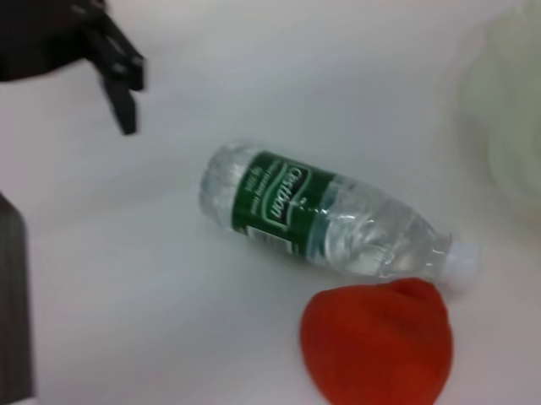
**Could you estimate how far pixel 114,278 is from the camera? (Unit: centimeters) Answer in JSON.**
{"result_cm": 36.5}

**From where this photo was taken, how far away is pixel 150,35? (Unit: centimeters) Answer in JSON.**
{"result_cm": 47.7}

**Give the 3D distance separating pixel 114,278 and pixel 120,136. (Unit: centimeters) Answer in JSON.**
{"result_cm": 12.5}

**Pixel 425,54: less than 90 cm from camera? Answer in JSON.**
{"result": true}

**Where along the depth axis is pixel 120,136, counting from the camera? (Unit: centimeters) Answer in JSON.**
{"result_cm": 42.4}

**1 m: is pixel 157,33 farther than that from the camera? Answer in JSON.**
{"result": false}

